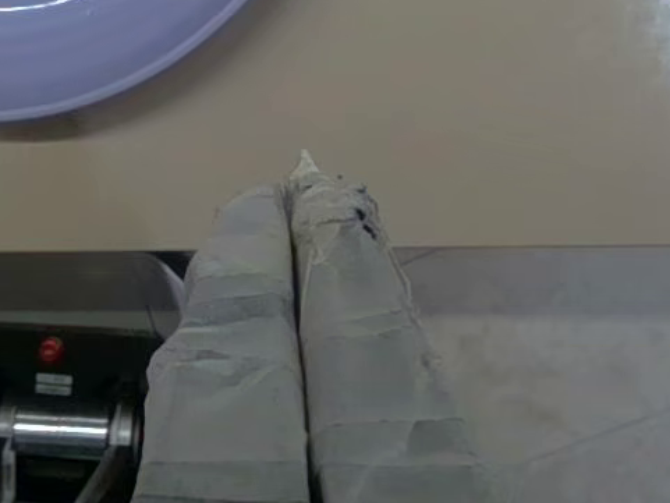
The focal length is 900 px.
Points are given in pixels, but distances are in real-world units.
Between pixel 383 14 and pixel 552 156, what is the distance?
6.5 centimetres

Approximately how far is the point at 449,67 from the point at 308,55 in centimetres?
4.1

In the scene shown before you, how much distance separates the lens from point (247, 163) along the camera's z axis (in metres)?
0.273

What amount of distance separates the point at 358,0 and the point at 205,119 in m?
0.056

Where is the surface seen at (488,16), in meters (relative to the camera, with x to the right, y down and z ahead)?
(0.043, -0.068, 0.266)

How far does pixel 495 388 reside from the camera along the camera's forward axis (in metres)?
1.263

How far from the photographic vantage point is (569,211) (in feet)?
0.920

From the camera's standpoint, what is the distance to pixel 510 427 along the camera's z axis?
1280mm

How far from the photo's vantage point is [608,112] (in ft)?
0.898

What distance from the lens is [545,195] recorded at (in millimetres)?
279

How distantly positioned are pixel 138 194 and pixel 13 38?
0.060 meters

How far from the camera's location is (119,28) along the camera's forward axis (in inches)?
9.93

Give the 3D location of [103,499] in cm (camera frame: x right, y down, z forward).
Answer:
(-27.7, 29.7, 104.7)

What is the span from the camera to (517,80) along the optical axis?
27.0 centimetres

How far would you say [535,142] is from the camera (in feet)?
0.903

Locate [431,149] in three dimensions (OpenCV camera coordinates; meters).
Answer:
(0.028, -0.030, 0.274)
